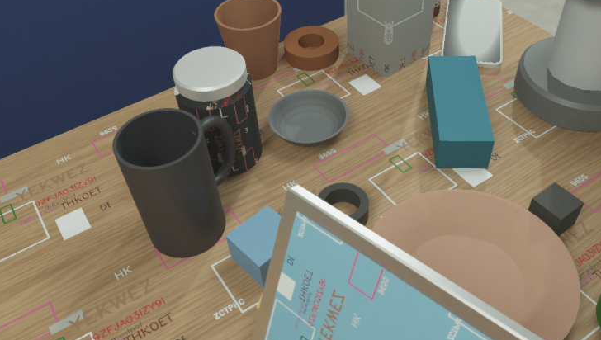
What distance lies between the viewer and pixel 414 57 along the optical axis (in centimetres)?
67.5

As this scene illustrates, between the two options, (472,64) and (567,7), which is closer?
(567,7)

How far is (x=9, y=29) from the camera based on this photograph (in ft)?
2.612

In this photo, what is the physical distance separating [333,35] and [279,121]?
156 mm

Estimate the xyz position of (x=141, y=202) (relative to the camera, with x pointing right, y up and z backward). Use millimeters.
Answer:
(-127, -26, -462)

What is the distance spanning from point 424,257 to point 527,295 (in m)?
0.086

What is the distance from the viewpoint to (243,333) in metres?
0.454

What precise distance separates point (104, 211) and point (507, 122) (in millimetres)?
417

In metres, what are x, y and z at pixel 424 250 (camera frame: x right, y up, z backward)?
(0.107, -0.069, -0.491)

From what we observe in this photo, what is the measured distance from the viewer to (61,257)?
51.8cm

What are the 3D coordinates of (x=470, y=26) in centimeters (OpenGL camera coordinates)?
(21.2, 17.8, -71.0)

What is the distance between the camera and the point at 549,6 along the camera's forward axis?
2.429 meters

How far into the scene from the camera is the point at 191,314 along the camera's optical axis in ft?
1.538

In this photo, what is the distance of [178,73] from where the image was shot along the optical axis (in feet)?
1.664

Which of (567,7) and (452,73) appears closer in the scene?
(567,7)

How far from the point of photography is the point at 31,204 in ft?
1.853

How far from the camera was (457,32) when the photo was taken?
2.308 feet

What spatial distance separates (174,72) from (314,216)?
0.908 ft

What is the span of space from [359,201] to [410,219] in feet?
0.161

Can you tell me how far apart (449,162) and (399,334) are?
1.041 feet
